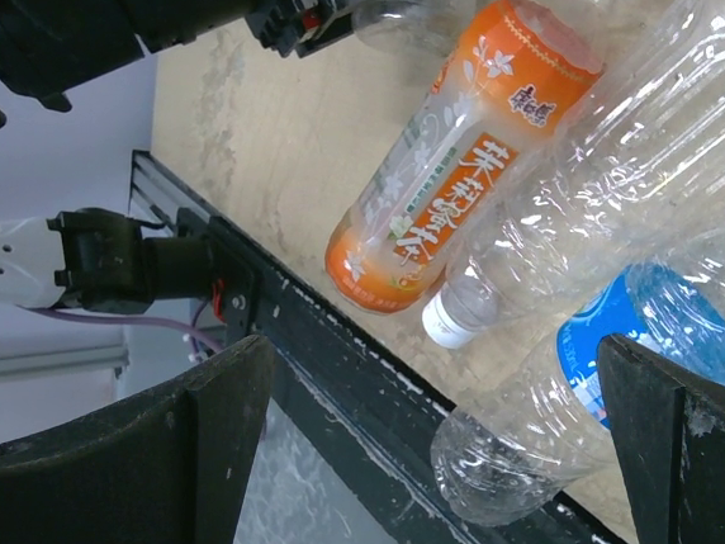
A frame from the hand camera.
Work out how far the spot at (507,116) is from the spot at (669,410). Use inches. They're about 6.3 in apart.
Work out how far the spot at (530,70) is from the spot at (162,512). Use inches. They're about 7.8 in apart.
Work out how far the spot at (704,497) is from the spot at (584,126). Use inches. They're about 5.9 in apart.
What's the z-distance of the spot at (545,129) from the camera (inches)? It's roughly 8.9 in from the lens.
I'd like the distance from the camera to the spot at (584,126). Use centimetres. Somewhere near 19.7 cm.
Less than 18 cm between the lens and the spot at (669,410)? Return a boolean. True
